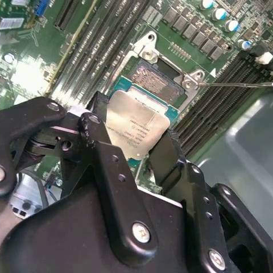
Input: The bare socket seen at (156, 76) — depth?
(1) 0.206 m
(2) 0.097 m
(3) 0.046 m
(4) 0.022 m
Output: 1
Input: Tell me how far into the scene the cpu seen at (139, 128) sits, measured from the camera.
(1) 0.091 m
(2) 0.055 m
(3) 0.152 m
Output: 3
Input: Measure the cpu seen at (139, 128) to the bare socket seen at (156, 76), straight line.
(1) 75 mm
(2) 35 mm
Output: 1
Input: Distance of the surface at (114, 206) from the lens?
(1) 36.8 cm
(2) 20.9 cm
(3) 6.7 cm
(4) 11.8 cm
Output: 3
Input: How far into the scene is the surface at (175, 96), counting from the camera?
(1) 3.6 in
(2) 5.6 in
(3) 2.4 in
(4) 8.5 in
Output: 4
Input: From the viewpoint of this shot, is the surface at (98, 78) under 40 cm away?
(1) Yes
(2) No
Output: 1
